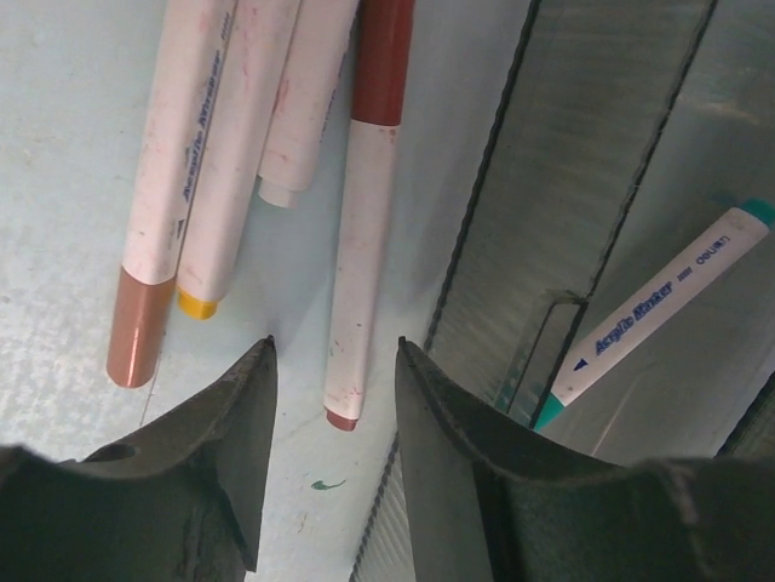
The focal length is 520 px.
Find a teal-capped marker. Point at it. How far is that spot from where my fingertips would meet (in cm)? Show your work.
Where the fingertips would meet: pixel (335, 350), depth ≈ 14.9 cm
Teal-capped marker: pixel (738, 230), depth ≈ 17.2 cm
Forward = object depth − fingertip depth = 17.2 − 14.9 = 2.3 cm
Right of the fingertips ≈ 13.4 cm
Down from the fingertips ≈ -3.7 cm
Straight-line distance = √(forward² + right² + down²) = √(2.3² + 13.4² + (-3.7)²) = 14.1 cm
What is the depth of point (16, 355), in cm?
13.1
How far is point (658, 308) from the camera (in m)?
0.176
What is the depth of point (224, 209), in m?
0.126
